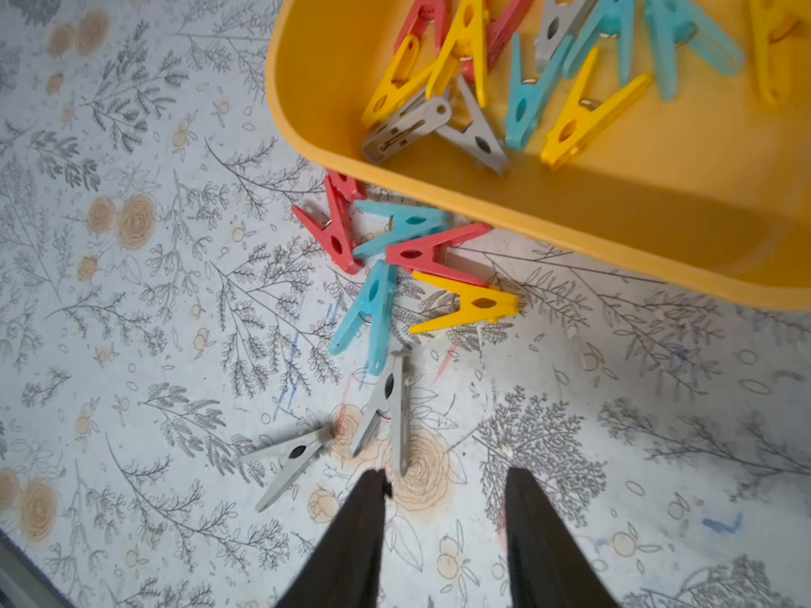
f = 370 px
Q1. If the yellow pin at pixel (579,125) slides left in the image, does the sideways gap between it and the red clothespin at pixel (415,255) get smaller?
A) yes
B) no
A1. A

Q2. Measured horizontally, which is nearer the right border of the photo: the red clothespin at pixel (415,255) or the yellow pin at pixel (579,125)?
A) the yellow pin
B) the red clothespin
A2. A

